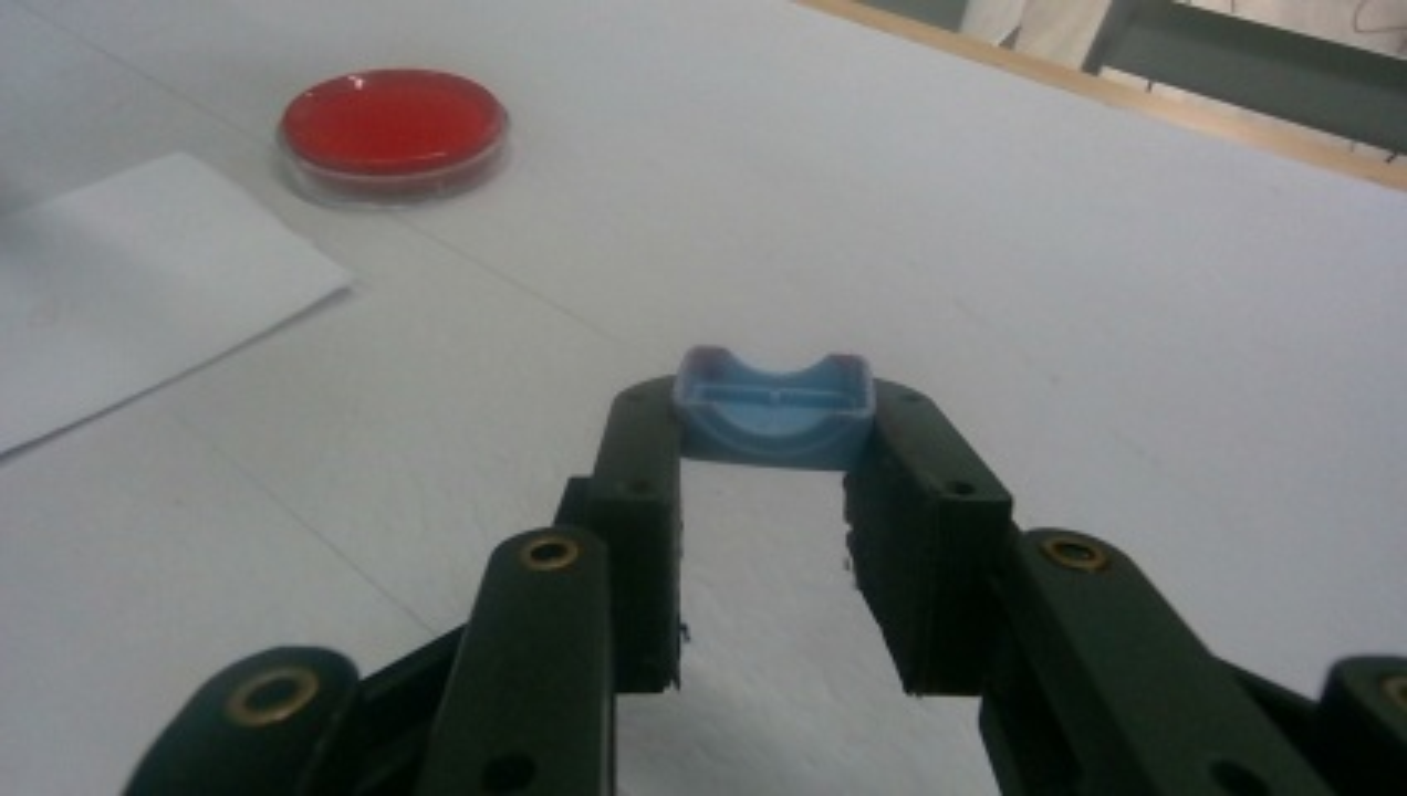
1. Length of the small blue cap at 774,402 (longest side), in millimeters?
22
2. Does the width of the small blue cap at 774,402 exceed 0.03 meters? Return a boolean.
false
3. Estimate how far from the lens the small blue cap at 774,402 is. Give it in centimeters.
8.2
